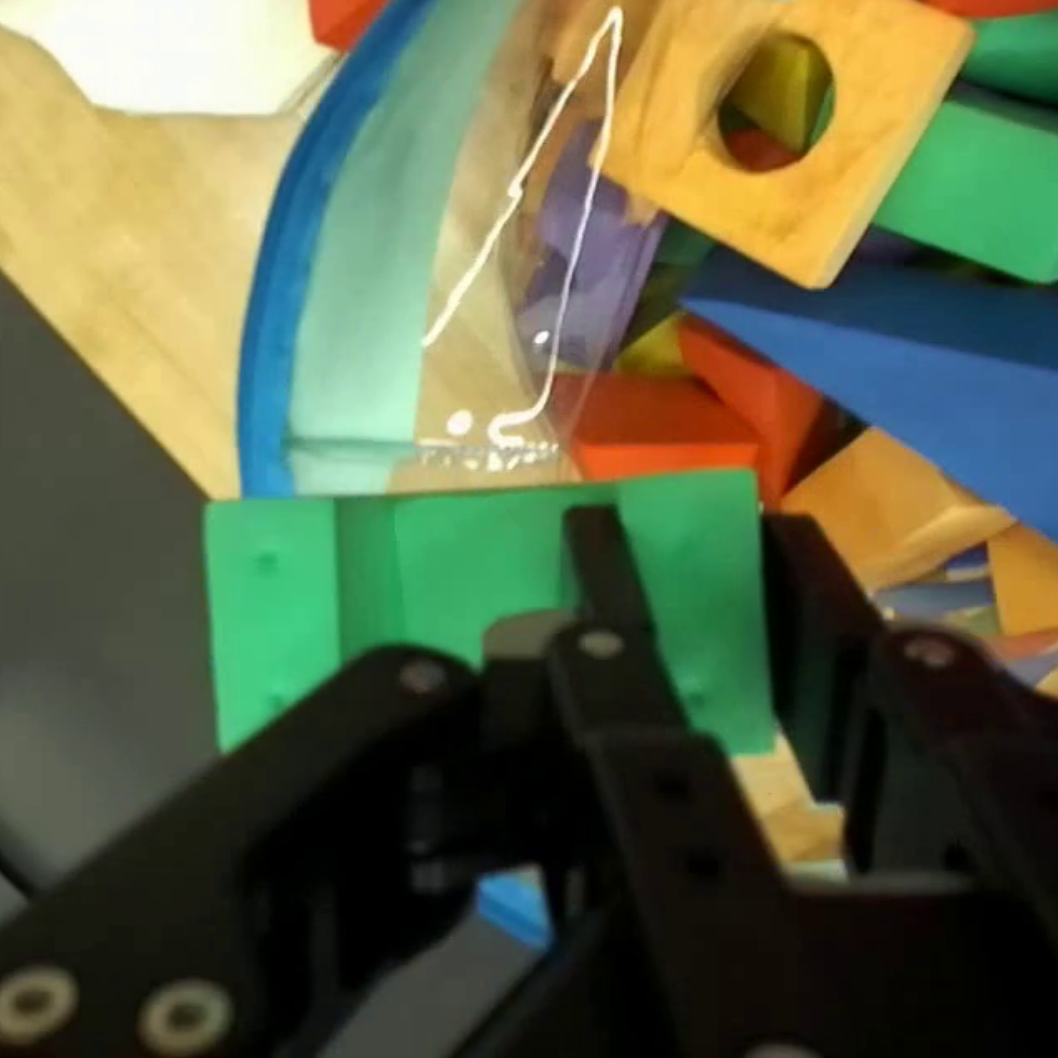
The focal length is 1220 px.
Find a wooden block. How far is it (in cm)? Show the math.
Position in the image: (791, 214)
Edge pixels: (653, 25), (901, 165)
Span in pixels = √((901 − 653)² + (165 − 25)²) = 285 px
True span ≈ 7.6 cm
Depth = focal length × true span ÷ span in pixels = 1220 × 7.6 ÷ 285 = 32.5 cm
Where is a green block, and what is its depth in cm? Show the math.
Position in the image: (1028, 181)
Edge pixels: (993, 267), (1051, 110)
Span in pixels = √((1051 − 993)² + (267 − 110)²) = 167 px
True span ≈ 4.2 cm
Depth = focal length × true span ÷ span in pixels = 1220 × 4.2 ÷ 167 = 30.7 cm
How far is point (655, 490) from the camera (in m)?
0.167
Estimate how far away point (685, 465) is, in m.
0.384
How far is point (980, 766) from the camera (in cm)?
9.9
